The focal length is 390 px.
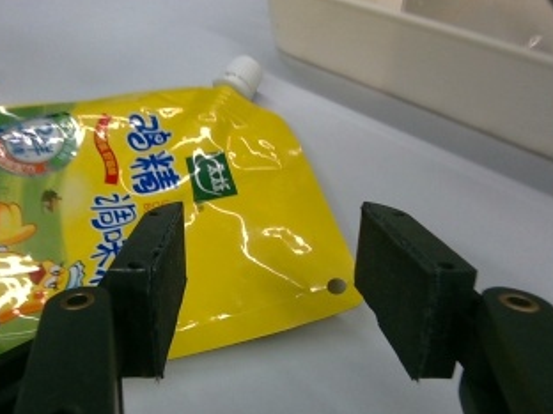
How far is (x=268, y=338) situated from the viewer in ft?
0.465

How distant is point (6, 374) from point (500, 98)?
0.192 meters

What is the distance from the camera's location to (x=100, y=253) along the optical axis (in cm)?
15.1

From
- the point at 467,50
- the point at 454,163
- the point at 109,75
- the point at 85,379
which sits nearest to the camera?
the point at 85,379

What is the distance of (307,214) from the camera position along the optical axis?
0.162 meters

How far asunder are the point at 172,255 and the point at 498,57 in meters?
0.147

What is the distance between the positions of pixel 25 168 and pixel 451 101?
0.197 m

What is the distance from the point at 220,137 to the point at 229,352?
10.0 centimetres

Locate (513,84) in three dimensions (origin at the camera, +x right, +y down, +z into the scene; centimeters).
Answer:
(9.3, -4.9, 16.2)

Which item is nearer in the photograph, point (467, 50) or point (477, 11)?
point (467, 50)

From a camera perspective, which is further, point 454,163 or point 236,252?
point 454,163

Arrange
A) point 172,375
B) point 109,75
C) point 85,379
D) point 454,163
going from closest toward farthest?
1. point 85,379
2. point 172,375
3. point 454,163
4. point 109,75

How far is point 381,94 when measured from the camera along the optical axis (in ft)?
0.702

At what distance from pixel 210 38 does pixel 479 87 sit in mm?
163

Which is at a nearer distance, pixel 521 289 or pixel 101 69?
pixel 521 289

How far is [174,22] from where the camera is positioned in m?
0.262

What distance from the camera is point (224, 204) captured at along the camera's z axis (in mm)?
165

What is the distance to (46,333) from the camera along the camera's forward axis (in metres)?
0.057

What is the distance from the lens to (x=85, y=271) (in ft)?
0.480

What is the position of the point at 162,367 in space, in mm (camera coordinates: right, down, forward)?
(-23, 32, 74)

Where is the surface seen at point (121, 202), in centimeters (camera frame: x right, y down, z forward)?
(-7.0, -0.2, 16.7)

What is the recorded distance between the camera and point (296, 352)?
0.457ft

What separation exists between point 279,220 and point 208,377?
6.6 cm
